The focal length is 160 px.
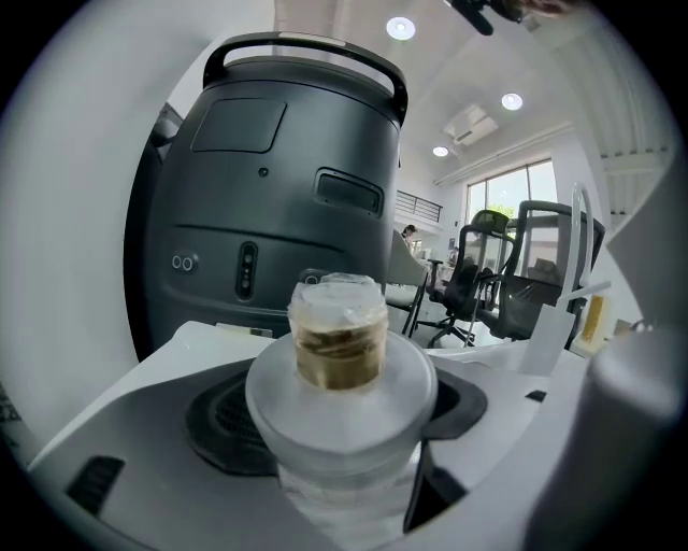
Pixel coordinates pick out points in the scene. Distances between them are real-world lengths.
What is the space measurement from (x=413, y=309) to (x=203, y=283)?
846 mm

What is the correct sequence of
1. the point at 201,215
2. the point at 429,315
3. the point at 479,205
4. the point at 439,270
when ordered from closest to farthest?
the point at 201,215 < the point at 439,270 < the point at 429,315 < the point at 479,205

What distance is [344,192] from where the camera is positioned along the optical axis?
0.808ft

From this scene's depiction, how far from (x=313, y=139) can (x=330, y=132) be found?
0.03 m

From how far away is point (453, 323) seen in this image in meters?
1.21

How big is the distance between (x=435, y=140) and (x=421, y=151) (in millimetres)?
736

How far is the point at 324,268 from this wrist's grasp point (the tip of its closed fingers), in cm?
16.2

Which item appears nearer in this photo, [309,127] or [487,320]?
[309,127]

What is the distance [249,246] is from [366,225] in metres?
0.19

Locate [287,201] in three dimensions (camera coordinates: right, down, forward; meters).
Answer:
(-0.079, -0.109, 0.222)

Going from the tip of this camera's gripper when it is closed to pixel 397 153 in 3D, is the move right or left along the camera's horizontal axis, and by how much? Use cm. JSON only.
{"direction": "right", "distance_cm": 11.8}

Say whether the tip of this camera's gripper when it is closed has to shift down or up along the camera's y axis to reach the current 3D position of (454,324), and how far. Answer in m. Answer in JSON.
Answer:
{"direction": "down", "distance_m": 0.381}

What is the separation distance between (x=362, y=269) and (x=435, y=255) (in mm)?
5840

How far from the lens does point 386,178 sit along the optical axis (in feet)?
0.91

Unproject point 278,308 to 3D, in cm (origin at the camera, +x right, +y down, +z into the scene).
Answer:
(-9.6, 5.1, 24.1)

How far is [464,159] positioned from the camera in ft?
12.51

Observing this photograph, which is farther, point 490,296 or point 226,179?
point 490,296

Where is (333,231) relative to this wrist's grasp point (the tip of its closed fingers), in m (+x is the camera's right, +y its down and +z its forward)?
(-0.019, -0.122, 0.141)

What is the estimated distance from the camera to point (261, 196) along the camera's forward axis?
21.2 cm

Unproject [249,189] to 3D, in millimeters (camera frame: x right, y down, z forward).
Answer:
(-134, -127, 206)

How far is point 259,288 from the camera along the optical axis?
0.23 metres

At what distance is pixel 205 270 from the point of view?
0.676ft

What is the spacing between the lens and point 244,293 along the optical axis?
224mm

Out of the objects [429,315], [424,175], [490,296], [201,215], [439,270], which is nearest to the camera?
[201,215]

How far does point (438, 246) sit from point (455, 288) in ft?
16.43

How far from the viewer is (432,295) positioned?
4.230ft

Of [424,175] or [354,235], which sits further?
[424,175]
